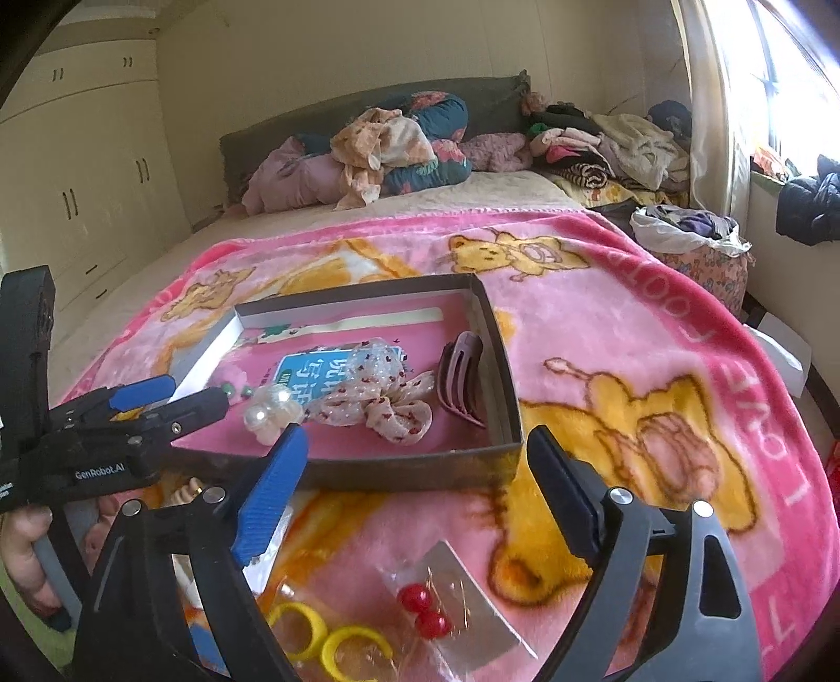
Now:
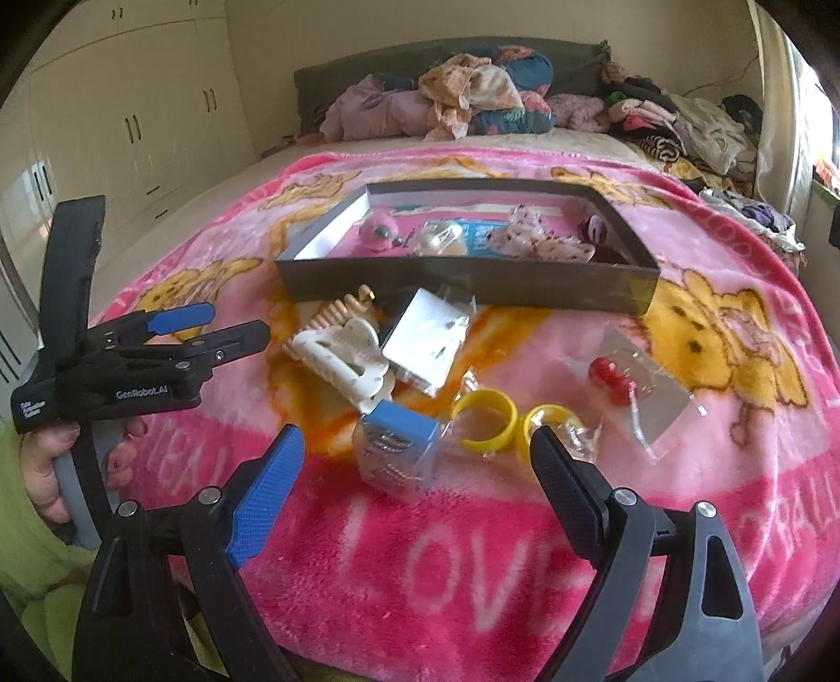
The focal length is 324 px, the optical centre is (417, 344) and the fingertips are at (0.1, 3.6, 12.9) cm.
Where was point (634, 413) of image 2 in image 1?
[440, 651]
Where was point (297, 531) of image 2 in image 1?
out of view
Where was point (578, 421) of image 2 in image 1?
[385, 644]
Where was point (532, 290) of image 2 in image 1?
[358, 480]
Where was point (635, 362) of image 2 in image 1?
[451, 595]
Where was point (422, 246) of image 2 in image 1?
[248, 422]
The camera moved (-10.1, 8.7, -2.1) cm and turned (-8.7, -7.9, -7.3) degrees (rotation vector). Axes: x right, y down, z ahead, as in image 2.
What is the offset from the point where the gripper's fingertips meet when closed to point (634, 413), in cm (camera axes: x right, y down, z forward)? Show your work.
In image 1: (440, 651)
Lens distortion: too large to triangulate
Depth ≈ 13.6 cm
Right of the camera ≈ 11.1 cm
Down from the camera ≈ 3.5 cm
From the fingertips = (right, down, depth) - fingertips = (11.1, 3.5, 13.6) - (0.1, 3.6, 12.9) = (11.0, -0.1, 0.7) cm
Between the fingers? no
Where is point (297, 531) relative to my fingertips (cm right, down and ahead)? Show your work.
In image 1: out of view, so can't triangulate
Depth ≈ 13.5 cm
Right of the camera ≈ -6.1 cm
Down from the camera ≈ 9.4 cm
From the fingertips = (right, down, depth) - fingertips = (-6.1, 9.4, 13.5) - (0.1, 3.6, 12.9) = (-6.2, 5.8, 0.6) cm
Between the fingers? no
